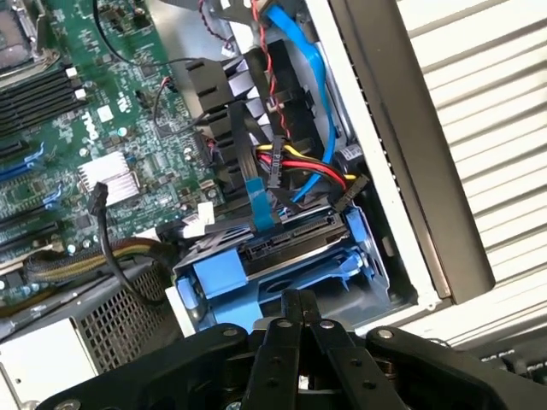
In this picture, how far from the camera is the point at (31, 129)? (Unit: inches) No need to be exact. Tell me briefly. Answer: I'd say 13 inches.
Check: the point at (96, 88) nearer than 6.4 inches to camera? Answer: no
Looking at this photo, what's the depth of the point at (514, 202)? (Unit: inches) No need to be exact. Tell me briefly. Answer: About 14 inches from the camera.
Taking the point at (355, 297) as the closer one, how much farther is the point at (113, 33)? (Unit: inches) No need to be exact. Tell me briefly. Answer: Depth difference is 3 inches.
